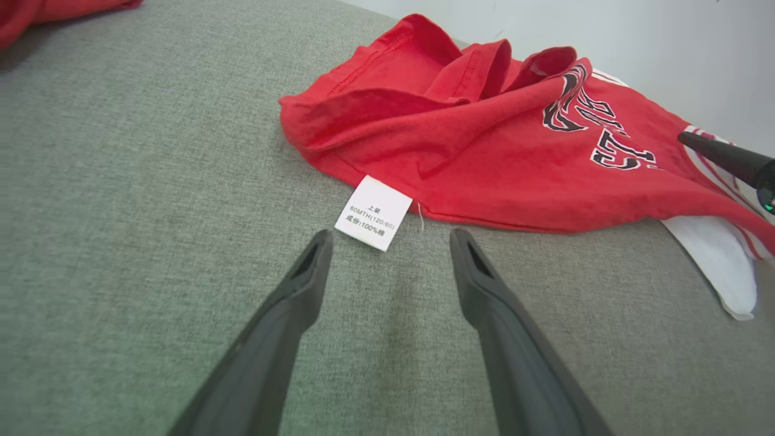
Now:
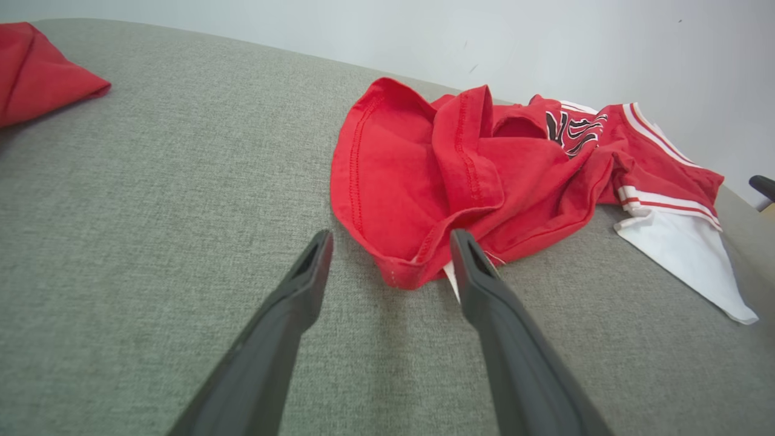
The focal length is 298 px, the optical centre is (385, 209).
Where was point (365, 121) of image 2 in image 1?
[388, 57]
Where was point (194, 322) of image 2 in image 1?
[226, 211]
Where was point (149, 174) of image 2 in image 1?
[183, 79]
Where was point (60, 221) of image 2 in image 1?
[97, 110]
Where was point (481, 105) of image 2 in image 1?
moved
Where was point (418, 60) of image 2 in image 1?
[444, 19]
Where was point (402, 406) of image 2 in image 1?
[420, 307]
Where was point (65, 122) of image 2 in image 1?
[99, 27]
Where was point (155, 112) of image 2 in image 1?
[187, 27]
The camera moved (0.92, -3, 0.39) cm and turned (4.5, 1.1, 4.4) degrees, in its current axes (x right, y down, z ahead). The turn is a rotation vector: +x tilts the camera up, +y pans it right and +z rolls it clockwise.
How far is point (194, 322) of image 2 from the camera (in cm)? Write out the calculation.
Match in image 1: (226, 211)
Lens distortion: small
Corrected for the turn = (226, 211) rotated by (-4.5, -1.1, -4.4) degrees = (219, 247)
Disparity in y = 247 - 322 = -75 px
Pixels from centre = 247 - 209 = 38 px
Depth = (focal length × move down - pixels from centre × move ahead) / disparity = (298 × (-3) - 38 × 0.39) / (-75) = (-894 - 14.82) / (-75) = -908.82 / (-75) = 12.1 cm
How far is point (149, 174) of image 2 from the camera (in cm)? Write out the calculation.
Match in image 1: (183, 79)
Lens distortion: small
Corrected for the turn = (183, 79) rotated by (-4.5, -1.1, -4.4) degrees = (172, 120)
Disparity in y = 120 - 174 = -54 px
Pixels from centre = 120 - 209 = -89 px
Depth = (focal length × move down - pixels from centre × move ahead) / disparity = (298 × (-3) - (-89) × 0.39) / (-54) = (-894 - (-34.71)) / (-54) = -859.29 / (-54) = 15.9 cm
